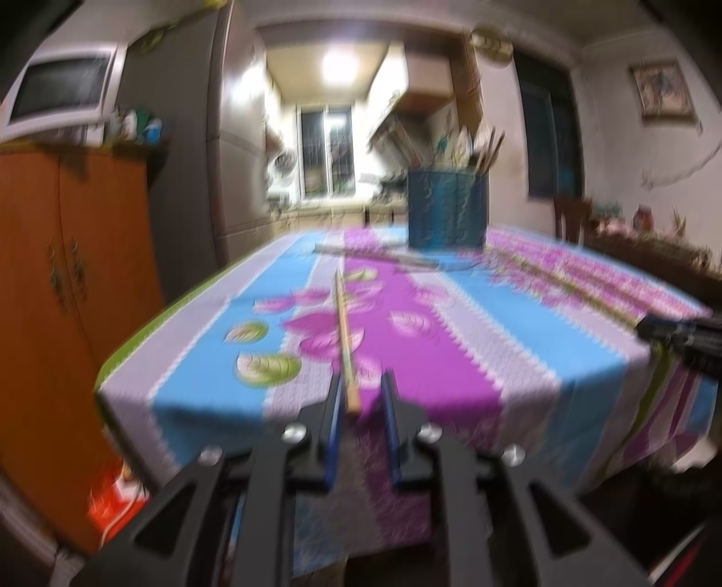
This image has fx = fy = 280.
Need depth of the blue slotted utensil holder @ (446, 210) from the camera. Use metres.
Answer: 0.427m
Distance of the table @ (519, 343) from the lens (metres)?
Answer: 0.167m
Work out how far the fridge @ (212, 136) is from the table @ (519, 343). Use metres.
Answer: 1.026m
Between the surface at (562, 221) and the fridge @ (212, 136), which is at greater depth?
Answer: the surface at (562, 221)
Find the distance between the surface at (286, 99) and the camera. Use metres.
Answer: 2.769m
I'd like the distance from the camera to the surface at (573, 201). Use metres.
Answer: 1.562m
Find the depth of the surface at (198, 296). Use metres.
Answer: 0.292m
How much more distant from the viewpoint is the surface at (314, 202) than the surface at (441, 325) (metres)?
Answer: 3.318m
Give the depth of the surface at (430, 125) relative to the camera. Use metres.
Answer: 2.113m
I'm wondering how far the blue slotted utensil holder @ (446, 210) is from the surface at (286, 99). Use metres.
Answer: 3.624m
